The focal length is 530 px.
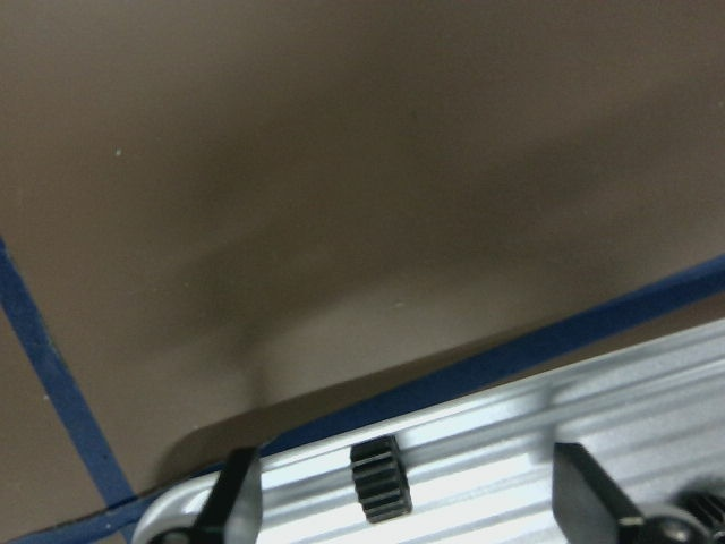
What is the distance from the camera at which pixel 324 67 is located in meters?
0.15

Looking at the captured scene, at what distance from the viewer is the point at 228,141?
0.493ft

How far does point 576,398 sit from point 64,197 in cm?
16.1

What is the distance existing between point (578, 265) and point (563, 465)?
55mm

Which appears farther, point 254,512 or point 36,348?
point 36,348

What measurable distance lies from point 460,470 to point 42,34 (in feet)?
0.57

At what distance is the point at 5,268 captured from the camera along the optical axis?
6.21 inches

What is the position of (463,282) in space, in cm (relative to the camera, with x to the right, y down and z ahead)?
(2.9, 0.3, 15.3)

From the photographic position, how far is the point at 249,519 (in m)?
0.13

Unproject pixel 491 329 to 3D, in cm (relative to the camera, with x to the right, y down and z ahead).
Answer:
(3.7, 1.7, 15.4)

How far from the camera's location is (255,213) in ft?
0.50

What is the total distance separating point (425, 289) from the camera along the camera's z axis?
0.504 feet

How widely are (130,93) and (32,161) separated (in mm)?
36

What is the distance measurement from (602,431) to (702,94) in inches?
3.88

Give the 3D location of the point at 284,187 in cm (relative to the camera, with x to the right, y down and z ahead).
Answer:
(-2.3, -2.4, 15.1)

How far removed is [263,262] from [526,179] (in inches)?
3.11

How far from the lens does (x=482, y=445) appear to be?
156mm

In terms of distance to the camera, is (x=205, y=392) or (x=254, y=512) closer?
(x=254, y=512)

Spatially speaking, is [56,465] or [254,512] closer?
[254,512]

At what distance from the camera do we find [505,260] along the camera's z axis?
15.1 centimetres

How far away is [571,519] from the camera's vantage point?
134 mm
